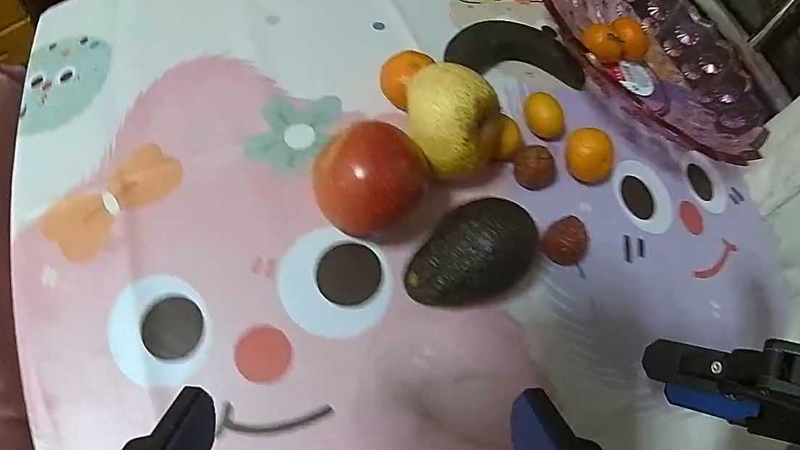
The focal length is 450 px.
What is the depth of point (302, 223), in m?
0.280
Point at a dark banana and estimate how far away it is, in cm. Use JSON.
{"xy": [514, 49], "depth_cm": 32.8}
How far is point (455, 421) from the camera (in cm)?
25.2
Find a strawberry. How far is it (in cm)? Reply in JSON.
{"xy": [565, 238], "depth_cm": 26.9}
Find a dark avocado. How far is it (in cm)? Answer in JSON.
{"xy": [470, 251], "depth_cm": 23.5}
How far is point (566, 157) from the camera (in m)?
0.298
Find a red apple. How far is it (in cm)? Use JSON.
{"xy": [369, 176], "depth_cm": 22.8}
